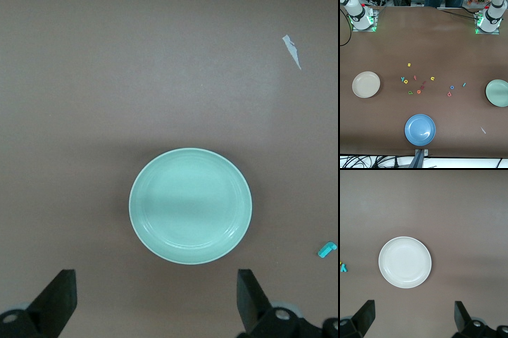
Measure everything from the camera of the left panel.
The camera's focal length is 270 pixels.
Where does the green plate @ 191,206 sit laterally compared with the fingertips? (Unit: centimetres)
Right: 3.7 centimetres.

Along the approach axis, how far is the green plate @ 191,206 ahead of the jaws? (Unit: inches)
Roughly 11.6 inches.

